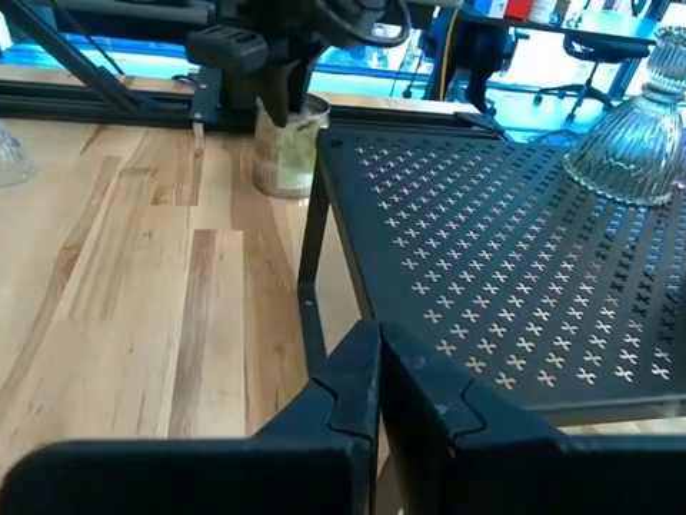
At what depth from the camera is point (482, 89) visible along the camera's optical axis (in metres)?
3.107

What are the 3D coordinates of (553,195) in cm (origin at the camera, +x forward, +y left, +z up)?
(28.1, -12.8, 3.8)

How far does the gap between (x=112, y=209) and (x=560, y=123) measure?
12.055ft

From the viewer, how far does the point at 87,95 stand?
58.9cm

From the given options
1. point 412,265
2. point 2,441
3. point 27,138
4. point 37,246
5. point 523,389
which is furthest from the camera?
point 27,138

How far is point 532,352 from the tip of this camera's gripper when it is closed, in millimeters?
88

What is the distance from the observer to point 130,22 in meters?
0.820

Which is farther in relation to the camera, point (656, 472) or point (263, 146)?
point (263, 146)

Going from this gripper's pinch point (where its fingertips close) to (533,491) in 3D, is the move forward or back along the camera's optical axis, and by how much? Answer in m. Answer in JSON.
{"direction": "back", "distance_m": 0.070}

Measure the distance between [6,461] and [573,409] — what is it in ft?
0.915

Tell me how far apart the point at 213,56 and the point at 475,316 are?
262 millimetres

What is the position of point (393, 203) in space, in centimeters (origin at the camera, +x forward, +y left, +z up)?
(24.5, -2.7, 2.8)

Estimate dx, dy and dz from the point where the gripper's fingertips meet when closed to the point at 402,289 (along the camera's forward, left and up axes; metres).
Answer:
(0.081, -0.014, 0.006)

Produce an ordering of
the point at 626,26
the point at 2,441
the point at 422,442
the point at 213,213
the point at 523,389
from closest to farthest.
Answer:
the point at 422,442, the point at 523,389, the point at 2,441, the point at 213,213, the point at 626,26

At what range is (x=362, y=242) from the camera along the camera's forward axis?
214 mm

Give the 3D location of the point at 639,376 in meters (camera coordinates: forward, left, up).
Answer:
(0.170, -0.110, -0.044)

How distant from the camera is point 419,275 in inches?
7.84

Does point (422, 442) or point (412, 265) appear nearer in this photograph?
point (422, 442)

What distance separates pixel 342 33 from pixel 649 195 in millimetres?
241

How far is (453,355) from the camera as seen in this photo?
0.165 m

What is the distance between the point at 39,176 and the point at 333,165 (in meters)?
0.361

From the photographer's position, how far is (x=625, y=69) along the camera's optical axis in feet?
11.372

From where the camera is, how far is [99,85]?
0.555 metres

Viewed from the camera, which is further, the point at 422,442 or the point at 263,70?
the point at 263,70

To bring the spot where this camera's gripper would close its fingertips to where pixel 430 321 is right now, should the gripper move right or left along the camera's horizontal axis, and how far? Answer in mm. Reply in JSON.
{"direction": "right", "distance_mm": 24}

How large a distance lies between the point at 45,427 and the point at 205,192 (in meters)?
0.281

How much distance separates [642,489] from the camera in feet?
0.117
